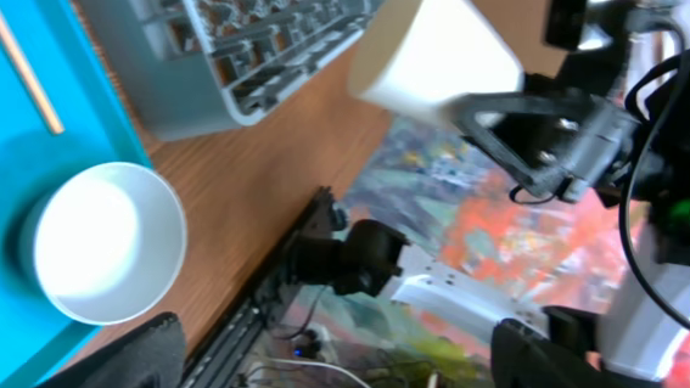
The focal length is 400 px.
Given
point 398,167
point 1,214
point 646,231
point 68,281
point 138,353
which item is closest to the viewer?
point 138,353

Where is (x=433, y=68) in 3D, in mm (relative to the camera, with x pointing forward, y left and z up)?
(227, -51, 72)

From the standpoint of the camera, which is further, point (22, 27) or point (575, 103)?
point (22, 27)

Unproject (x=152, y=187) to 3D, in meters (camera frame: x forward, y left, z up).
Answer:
(0.328, 0.161, 0.005)

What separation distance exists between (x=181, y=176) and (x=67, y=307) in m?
0.160

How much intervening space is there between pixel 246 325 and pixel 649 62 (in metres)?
0.450

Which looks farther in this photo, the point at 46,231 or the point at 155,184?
the point at 155,184

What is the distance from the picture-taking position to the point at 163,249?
0.345m

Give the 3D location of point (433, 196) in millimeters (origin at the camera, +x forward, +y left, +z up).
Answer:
(1051, -234, -6)

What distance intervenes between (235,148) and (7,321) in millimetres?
268

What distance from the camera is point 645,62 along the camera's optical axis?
28.8cm

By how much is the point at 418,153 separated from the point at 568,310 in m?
0.590

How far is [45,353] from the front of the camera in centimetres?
28.0

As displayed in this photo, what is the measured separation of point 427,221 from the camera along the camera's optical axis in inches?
42.98

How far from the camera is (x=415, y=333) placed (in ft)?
4.286

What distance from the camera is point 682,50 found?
26.4 centimetres

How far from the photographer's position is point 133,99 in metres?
0.349

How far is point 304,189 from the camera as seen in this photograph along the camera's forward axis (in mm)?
605

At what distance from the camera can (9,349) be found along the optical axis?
0.263 m

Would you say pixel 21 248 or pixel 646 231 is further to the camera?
pixel 646 231

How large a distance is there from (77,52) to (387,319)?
1212 mm

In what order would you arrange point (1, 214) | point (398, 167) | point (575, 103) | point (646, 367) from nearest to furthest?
point (575, 103), point (1, 214), point (646, 367), point (398, 167)

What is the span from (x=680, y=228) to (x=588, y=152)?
0.123m
